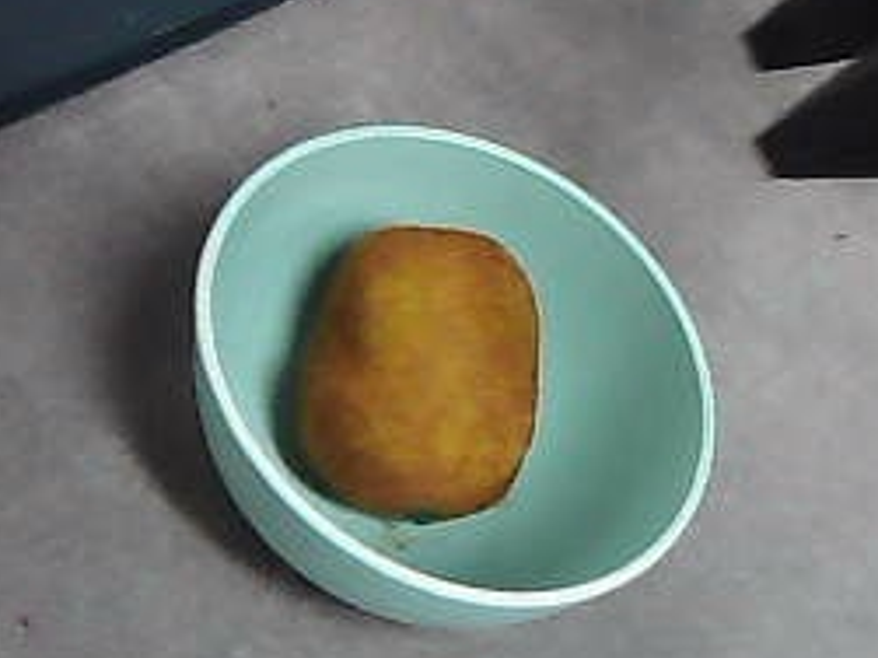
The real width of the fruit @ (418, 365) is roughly 55 millimetres.
